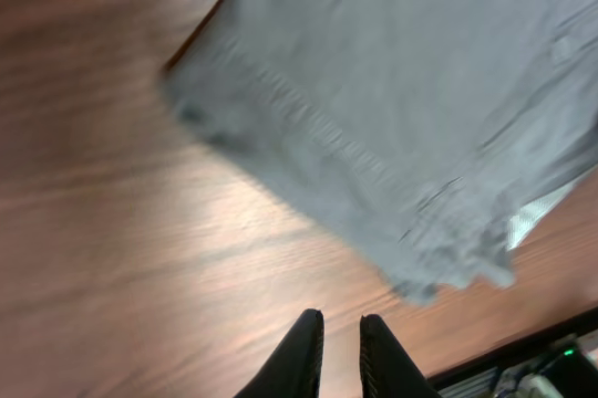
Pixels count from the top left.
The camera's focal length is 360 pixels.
From where the fingers are now, what move reaches the grey cloth at (404, 110)? Give all three directions. A rough figure will do. Don't use digits.
Right: four centimetres, up: three centimetres, forward: fifteen centimetres.
